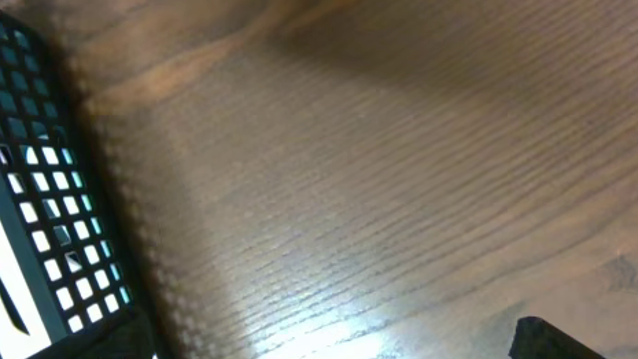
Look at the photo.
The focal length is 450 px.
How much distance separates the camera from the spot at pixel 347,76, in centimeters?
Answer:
22.9
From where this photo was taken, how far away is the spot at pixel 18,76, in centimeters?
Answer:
20.1
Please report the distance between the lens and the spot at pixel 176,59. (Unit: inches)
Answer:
9.3
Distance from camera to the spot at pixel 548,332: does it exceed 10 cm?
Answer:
no
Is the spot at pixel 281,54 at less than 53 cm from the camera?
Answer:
yes
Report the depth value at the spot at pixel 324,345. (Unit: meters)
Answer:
0.238
